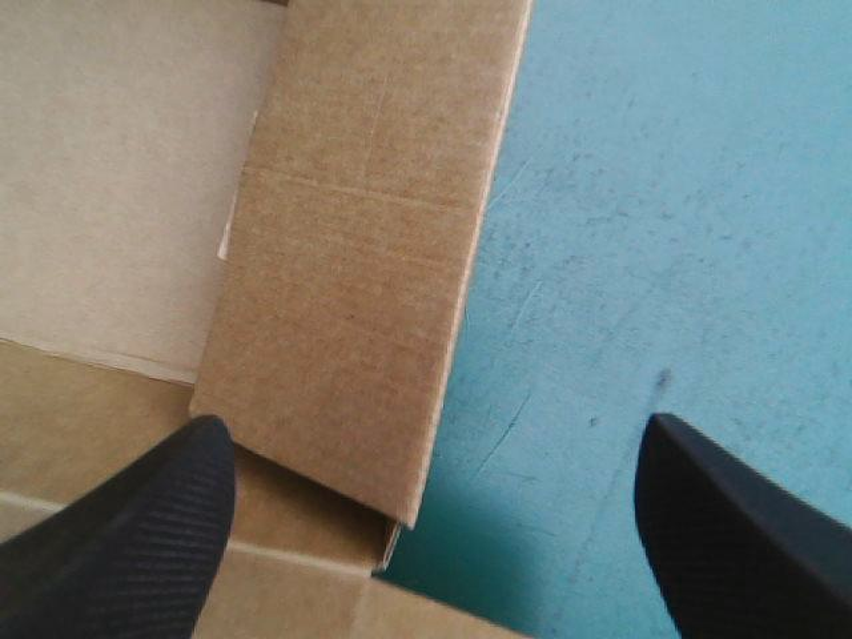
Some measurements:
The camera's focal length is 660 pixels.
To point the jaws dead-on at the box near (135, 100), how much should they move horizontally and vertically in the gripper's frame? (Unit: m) The in-plane displacement from the gripper axis to the box near (135, 100) amounts to 0.133 meters to the left and 0.047 meters up.
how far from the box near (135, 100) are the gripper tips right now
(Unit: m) The box near (135, 100) sits 0.251 meters from the gripper's fingertips.
